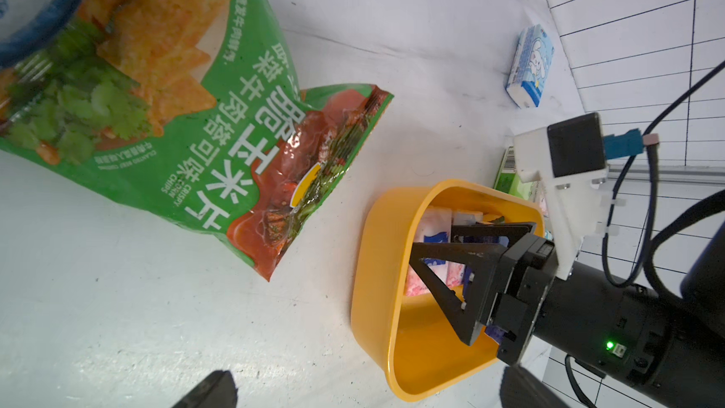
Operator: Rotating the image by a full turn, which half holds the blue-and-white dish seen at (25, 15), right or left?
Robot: left
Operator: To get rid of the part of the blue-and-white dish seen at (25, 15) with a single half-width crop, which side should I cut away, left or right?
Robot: left
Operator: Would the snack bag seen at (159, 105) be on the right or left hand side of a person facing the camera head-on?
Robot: right
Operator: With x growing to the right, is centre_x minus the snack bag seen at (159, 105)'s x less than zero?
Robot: no
